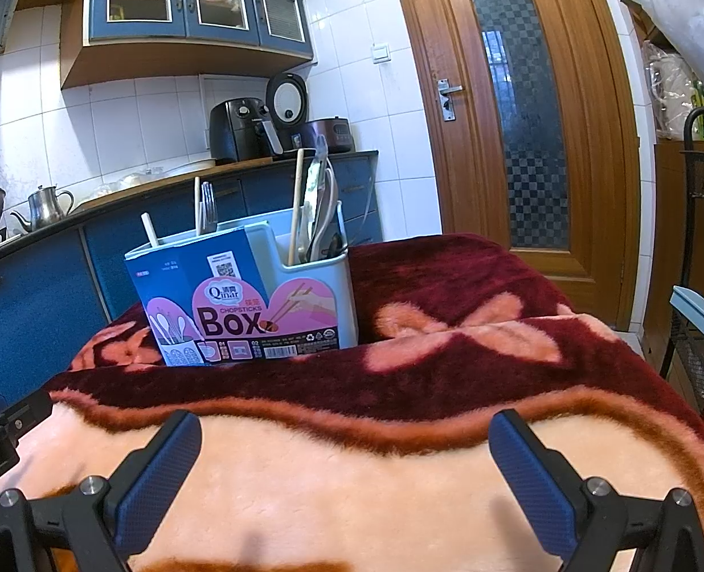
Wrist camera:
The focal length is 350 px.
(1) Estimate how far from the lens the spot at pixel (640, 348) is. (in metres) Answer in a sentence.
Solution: The distance from the camera to the spot at pixel (640, 348) is 1.020 m.
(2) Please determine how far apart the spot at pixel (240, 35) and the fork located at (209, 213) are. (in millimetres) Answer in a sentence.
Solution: The segment joining the spot at pixel (240, 35) and the fork located at (209, 213) has a length of 1228 mm.
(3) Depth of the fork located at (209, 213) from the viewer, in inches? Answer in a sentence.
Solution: From the lens, the fork located at (209, 213) is about 11.1 in away.
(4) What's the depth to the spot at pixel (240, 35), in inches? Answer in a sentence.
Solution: The distance from the camera to the spot at pixel (240, 35) is 41.2 in.
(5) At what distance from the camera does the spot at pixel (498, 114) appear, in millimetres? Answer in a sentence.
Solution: The range from the camera to the spot at pixel (498, 114) is 1153 mm.
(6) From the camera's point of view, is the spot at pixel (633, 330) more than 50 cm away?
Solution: Yep.
